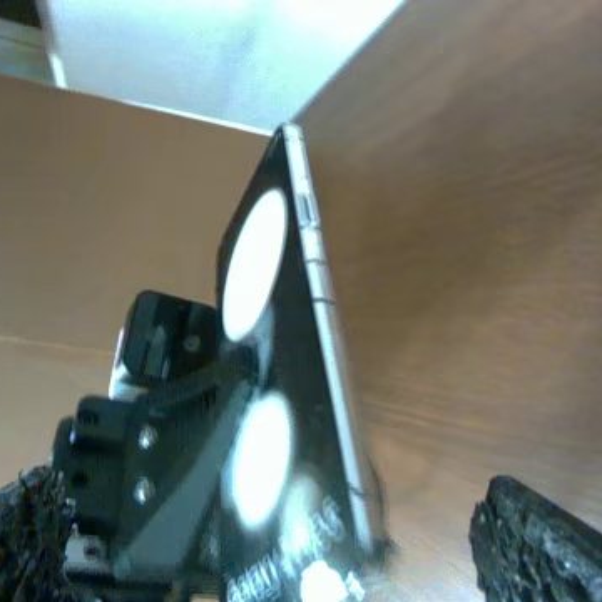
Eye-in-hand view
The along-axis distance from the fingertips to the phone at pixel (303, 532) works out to 17 millimeters.
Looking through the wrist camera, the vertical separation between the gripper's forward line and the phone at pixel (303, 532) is 27 millimeters down.
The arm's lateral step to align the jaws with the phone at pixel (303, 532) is 6 millimeters to the right.
